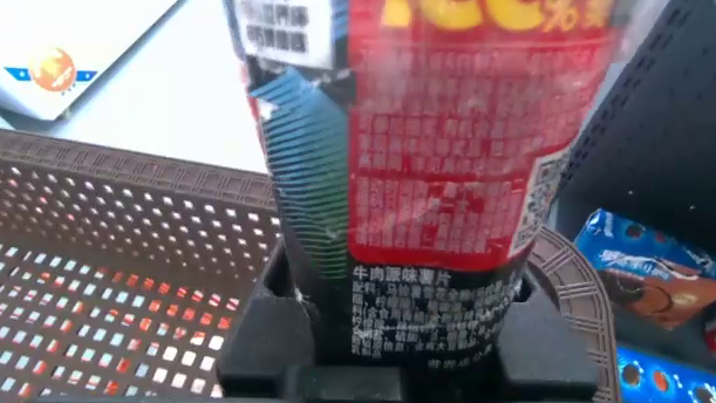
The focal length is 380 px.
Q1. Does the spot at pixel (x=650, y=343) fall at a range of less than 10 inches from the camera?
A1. No

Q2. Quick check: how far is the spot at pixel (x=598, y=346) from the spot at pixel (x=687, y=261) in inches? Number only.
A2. 15.0

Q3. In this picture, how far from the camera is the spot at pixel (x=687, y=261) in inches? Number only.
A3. 16.2

